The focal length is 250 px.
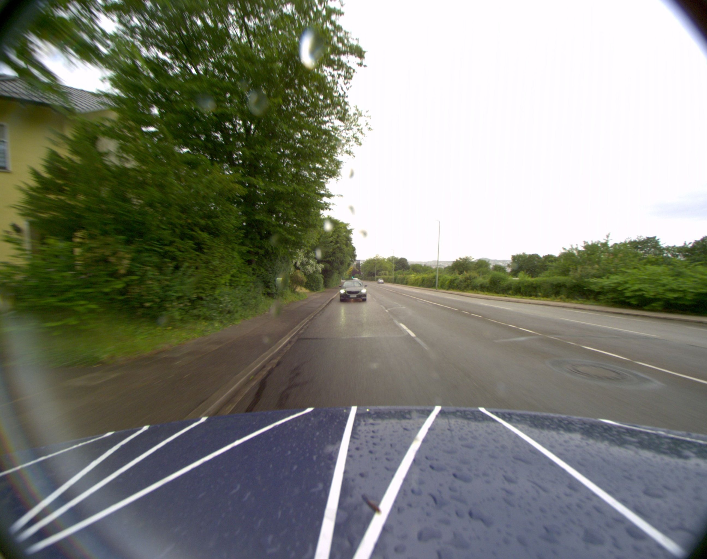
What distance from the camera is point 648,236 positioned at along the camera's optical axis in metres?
65.0

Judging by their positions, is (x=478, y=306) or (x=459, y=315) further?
(x=478, y=306)

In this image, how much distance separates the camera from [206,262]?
6.41 metres

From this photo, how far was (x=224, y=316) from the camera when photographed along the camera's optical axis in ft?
23.9

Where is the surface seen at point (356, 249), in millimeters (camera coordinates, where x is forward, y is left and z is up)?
(73725, -526, 9725)

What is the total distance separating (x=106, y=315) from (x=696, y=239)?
99.9 meters

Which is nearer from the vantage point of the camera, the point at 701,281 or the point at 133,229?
the point at 133,229

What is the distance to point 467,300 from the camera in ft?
49.1

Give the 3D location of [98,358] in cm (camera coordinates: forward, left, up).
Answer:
(427, 441, -131)

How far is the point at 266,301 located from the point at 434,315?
7.32m

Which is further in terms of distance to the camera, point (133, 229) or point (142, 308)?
point (142, 308)

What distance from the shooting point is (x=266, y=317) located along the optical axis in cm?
981

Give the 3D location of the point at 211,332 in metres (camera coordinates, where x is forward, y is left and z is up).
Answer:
(6.63, 3.83, -1.35)

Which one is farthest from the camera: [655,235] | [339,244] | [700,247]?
[655,235]

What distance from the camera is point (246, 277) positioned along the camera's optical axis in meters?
10.8

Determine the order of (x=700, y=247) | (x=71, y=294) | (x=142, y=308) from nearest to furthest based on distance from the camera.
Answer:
(x=71, y=294) < (x=142, y=308) < (x=700, y=247)

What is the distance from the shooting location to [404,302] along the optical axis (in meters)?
13.6

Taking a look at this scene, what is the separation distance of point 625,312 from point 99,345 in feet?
62.6

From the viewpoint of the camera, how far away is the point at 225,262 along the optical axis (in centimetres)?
721

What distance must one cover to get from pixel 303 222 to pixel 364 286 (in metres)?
8.06

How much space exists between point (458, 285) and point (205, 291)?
32053mm

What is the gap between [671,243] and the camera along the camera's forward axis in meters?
63.2

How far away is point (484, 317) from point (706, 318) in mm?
9470
